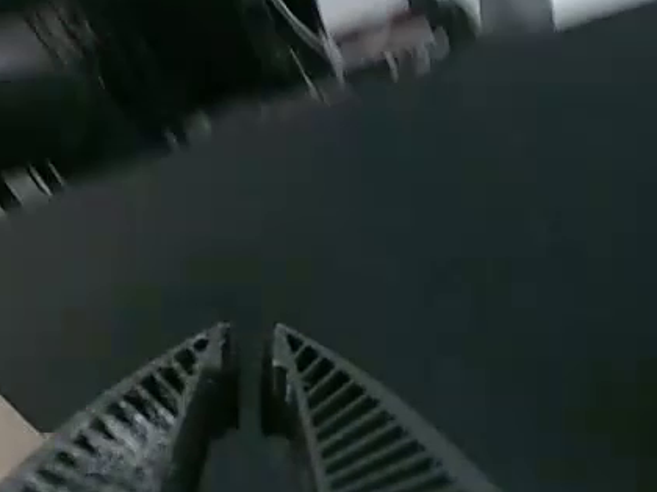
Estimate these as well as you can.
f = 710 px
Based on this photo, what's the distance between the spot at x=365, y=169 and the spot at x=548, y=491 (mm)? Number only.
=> 166
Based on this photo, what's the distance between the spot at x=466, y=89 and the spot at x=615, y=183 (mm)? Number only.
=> 91
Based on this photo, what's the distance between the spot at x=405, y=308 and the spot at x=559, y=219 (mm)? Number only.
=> 74
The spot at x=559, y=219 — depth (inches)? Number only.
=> 11.8
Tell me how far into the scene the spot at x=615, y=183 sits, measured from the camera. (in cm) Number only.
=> 30.6
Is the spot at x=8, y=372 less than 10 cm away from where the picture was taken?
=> No
